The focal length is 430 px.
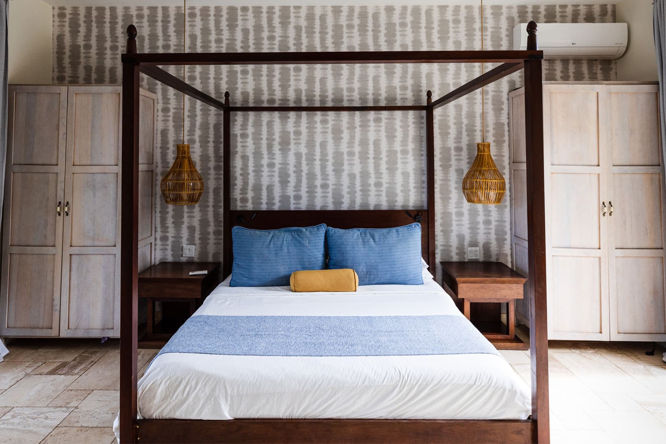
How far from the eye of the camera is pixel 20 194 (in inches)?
122

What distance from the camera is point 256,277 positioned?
9.68 feet

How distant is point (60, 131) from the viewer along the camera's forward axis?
3.09 meters

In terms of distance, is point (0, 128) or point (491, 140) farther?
point (491, 140)

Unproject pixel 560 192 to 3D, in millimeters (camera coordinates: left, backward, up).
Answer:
(-1622, -3092, 212)

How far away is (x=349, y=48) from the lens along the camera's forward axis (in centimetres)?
354

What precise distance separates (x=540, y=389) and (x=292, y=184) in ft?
7.99

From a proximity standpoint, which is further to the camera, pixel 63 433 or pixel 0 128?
pixel 0 128

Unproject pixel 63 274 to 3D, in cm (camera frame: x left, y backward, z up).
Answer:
(194, -312, -37)

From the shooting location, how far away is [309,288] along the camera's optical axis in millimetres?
2771

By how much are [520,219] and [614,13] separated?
73.7 inches

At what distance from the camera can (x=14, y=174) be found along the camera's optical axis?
122 inches

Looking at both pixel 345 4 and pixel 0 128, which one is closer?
pixel 0 128

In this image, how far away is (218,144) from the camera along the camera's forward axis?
359 centimetres

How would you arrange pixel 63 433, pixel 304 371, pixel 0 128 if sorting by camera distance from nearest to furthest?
pixel 304 371 → pixel 63 433 → pixel 0 128

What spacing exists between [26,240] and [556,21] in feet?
14.4

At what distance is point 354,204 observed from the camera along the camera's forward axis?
3.57 metres

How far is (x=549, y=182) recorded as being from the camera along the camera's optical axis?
3086mm

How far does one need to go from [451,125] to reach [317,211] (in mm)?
1317

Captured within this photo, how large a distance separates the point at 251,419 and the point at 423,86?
2.88m

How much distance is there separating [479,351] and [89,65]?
366 centimetres

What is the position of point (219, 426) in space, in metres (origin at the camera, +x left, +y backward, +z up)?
(0.42, -1.62, -0.76)

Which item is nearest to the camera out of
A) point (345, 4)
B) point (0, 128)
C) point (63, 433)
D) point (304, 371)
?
point (304, 371)
